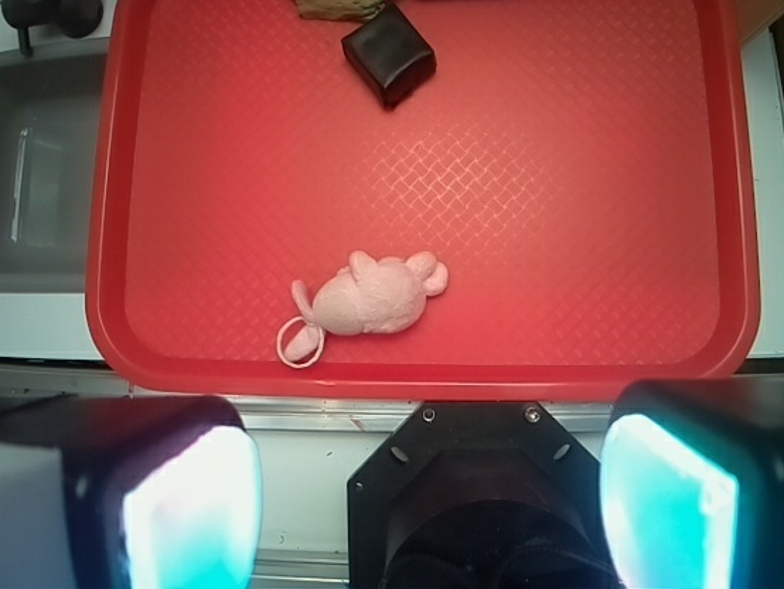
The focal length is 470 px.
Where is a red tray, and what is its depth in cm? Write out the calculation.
Location: (691, 191)
Edges: (98, 164), (749, 164)
Apparent size = 749 - 98 = 651 px
True size ≈ 40.5 cm
Depth = focal length · true size / apparent size = 470 · 40.5 / 651 = 29.2 cm
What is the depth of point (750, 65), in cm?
29.7
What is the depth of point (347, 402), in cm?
28.2
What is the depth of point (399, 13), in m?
0.28
